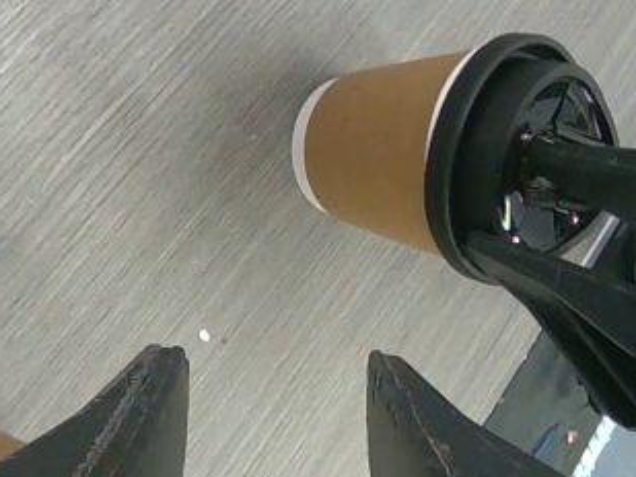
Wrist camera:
Please report the distance between the lens and the spot at column 171, row 471.
=> The range from the camera to the spot at column 171, row 471 is 12.5 cm.
Could you check if the spot at column 309, row 404 is closer to the camera than 80 cm? Answer yes or no.
=> Yes.
Tell me the distance from the camera to the spot at column 60, row 414.
=> The spot at column 60, row 414 lies at roughly 28.4 cm from the camera.
Can you tell how far the spot at column 595, row 451 is from the camera?
=> The distance from the camera to the spot at column 595, row 451 is 54.8 cm.
